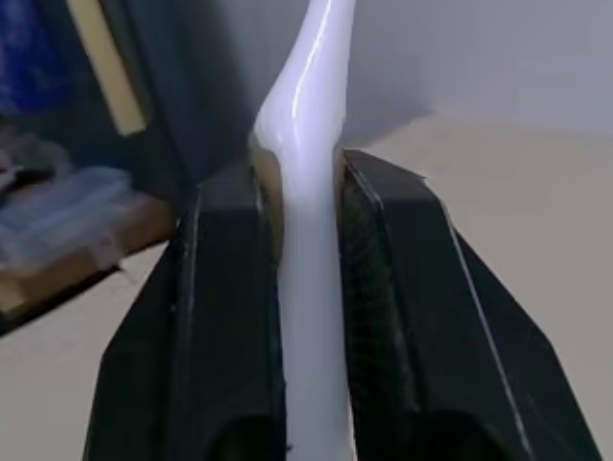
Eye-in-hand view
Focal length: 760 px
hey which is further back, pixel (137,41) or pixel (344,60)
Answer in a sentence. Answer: Comparing how far pixel (137,41) and pixel (344,60) are from the camera, the farther is pixel (137,41).
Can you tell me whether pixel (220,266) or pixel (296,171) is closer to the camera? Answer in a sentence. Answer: Measured from the camera, the closer of pixel (220,266) and pixel (296,171) is pixel (220,266).
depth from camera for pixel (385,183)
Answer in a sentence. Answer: Along the camera's viewing axis, pixel (385,183) is 8.3 centimeters out.
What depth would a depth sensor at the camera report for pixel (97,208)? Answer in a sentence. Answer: The range from the camera to pixel (97,208) is 99.0 centimeters.
